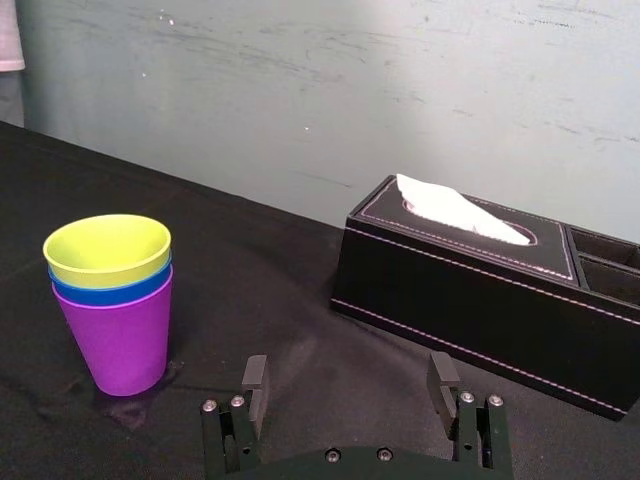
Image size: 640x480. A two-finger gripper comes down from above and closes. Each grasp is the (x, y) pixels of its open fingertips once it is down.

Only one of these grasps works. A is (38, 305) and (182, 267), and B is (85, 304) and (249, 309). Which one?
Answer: A

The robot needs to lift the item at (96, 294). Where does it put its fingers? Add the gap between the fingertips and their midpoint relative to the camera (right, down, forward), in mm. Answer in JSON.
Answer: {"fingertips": [[31, 296], [189, 270]], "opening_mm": 84, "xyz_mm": [-122, 21, 231]}

